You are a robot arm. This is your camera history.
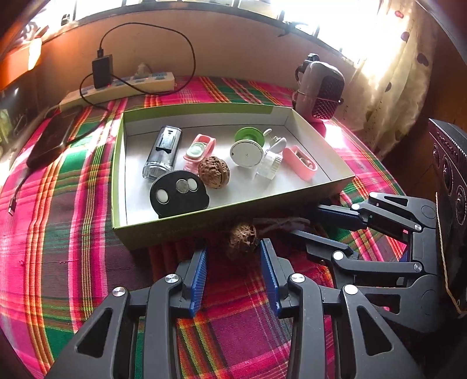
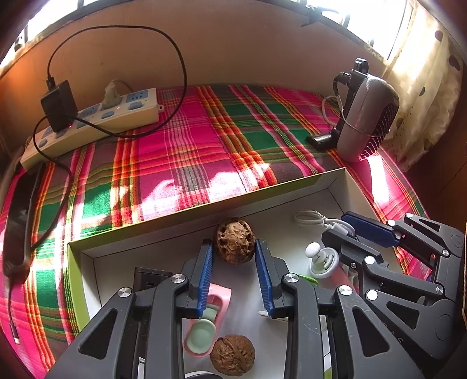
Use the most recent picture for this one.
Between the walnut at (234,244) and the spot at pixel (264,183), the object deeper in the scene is the spot at pixel (264,183).
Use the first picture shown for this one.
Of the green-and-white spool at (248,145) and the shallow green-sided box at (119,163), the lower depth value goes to the shallow green-sided box.
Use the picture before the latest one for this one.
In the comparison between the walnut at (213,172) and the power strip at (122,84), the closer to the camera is the walnut.
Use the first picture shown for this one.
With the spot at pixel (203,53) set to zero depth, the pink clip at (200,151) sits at -7.3 in.
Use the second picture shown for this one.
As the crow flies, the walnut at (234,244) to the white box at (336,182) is 5.0 in.
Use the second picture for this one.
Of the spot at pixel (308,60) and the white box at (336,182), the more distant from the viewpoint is the spot at pixel (308,60).
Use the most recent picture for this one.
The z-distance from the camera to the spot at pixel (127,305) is 2.2 in.
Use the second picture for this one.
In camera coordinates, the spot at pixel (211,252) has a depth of 4.2 in.
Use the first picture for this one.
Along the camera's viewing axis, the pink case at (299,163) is 7.6 in out.
